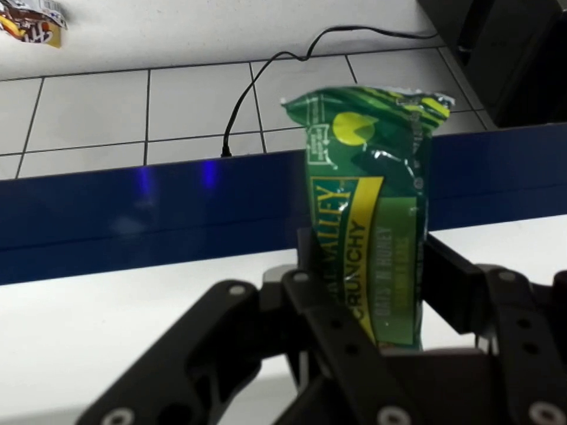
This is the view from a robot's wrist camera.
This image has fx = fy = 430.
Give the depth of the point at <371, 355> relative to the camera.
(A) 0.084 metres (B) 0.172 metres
A
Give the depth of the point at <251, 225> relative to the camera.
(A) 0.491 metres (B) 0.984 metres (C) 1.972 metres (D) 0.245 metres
D
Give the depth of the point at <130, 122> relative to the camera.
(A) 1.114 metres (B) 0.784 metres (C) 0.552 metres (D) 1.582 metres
B
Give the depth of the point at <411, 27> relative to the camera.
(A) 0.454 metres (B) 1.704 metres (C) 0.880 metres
C
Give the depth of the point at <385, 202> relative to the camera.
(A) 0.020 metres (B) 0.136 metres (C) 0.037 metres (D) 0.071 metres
B
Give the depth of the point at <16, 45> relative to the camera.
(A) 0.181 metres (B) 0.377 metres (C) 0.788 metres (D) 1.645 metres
C
